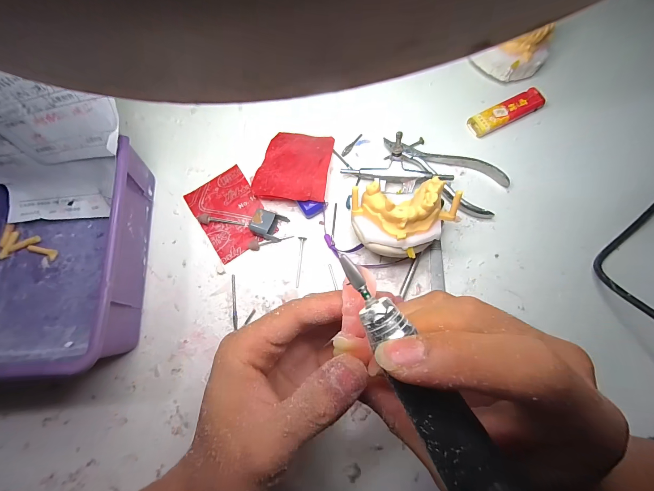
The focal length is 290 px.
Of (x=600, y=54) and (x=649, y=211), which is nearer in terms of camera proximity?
(x=649, y=211)

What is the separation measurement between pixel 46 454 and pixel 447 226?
0.38 m

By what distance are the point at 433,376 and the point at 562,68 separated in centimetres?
40.3

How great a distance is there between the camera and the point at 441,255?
26.2 cm

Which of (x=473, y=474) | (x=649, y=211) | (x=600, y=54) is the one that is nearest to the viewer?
(x=473, y=474)

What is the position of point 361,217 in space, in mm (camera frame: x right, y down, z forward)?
(28, -23, 236)

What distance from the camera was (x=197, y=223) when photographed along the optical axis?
0.28 meters

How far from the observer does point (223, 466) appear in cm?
12.9

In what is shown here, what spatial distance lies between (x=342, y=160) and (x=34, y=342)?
31.2 centimetres

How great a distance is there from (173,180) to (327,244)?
0.17 metres

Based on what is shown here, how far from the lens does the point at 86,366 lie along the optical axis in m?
0.18

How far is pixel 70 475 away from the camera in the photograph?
220 mm

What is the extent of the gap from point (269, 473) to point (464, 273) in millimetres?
211

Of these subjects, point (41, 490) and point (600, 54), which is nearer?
point (41, 490)

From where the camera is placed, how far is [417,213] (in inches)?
8.15

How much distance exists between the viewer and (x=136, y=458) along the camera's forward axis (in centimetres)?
22.1

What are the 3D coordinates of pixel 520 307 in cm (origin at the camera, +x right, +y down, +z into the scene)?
(16.6, 5.3, 25.0)

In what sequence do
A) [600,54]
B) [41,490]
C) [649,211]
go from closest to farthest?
[41,490], [649,211], [600,54]

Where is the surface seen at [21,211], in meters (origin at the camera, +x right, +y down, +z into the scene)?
(-0.286, -0.032, 0.273)

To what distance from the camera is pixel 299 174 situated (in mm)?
269

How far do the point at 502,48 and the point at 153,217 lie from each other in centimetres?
39.0

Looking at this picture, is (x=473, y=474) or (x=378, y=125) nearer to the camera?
(x=473, y=474)

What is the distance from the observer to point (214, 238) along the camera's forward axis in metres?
0.27
